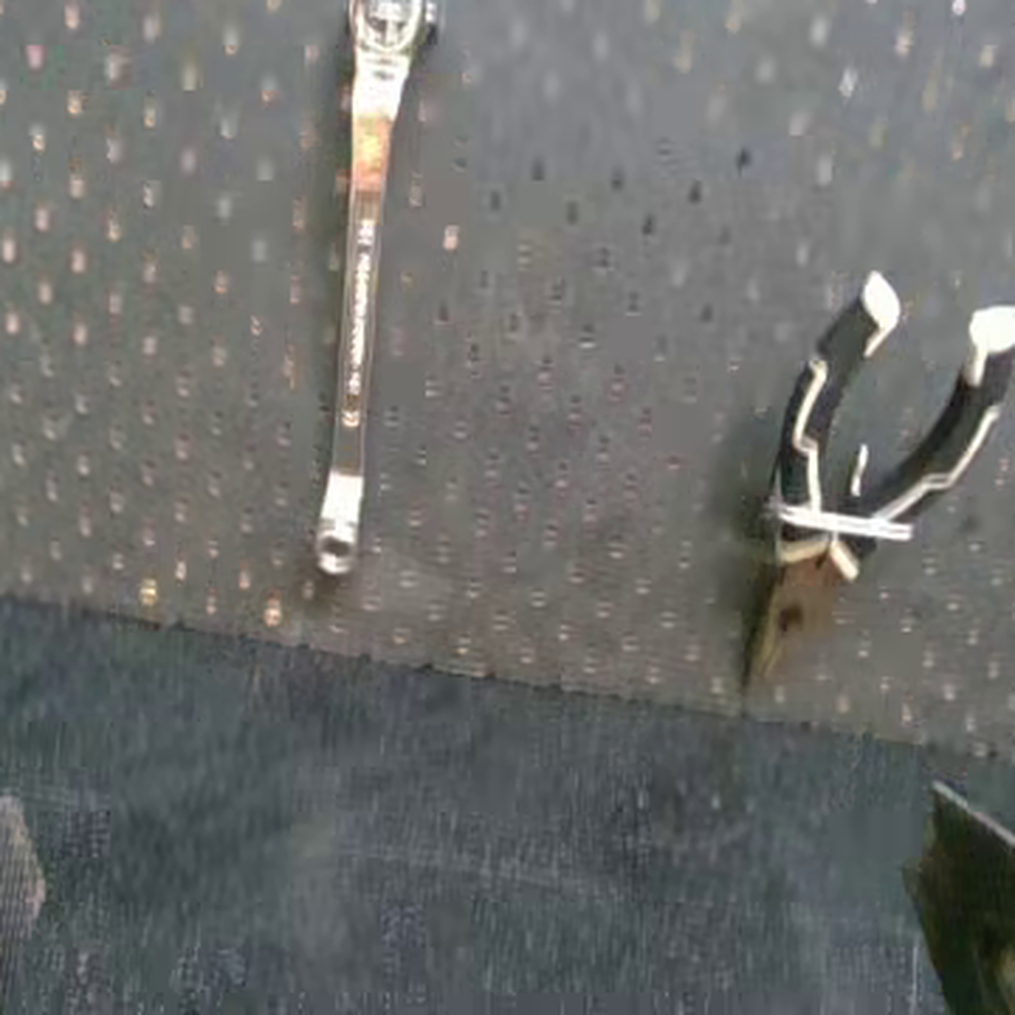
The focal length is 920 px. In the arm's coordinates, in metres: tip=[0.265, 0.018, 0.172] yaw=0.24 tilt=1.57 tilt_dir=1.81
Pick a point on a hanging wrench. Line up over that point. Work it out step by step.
Hanging wrench: at (362, 283)
Going straight down, the gripper lands: below the image
Offset right in the image ≈ -0.046 m
Offset up in the image ≈ 0.233 m
Image right, in the arm's axes = (cos(yaw), sin(yaw)) = (cos(0.24), sin(0.24)) = (0.971, 0.238)
Image up, in the arm's axes = (-sin(yaw), cos(yaw)) = (-0.238, 0.971)
Move = offset right · image right + offset up · image up = -0.046 · (0.971, 0.238) + 0.233 · (-0.238, 0.971) = (-0.100, 0.215) m
Target = tip + move = (0.265, 0.018) + (-0.100, 0.215) = (0.165, 0.233) m
Distance to move = √((-0.100)² + 0.215²) = 0.237 m
Lined up before moving (within 0.02 m)? 0.237 ≥ 0.02, so no
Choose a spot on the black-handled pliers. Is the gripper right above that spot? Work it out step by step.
Black-handled pliers: at (937, 452)
Going straight down, the gripper lands: below the image
Offset right in the image ≈ 0.140 m
Offset up in the image ≈ 0.199 m
Image right, in the arm's axes = (cos(yaw), sin(yaw)) = (cos(0.24), sin(0.24)) = (0.971, 0.238)
Image up, in the arm's axes = (-sin(yaw), cos(yaw)) = (-0.238, 0.971)
Move = offset right · image right + offset up · image up = 0.140 · (0.971, 0.238) + 0.199 · (-0.238, 0.971) = (0.089, 0.227) m
Target = tip + move = (0.265, 0.018) + (0.089, 0.227) = (0.354, 0.245) m
Distance to move = √(0.089² + 0.227²) = 0.244 m
Lined up (within 0.02 m)? 0.244 ≥ 0.02, so no
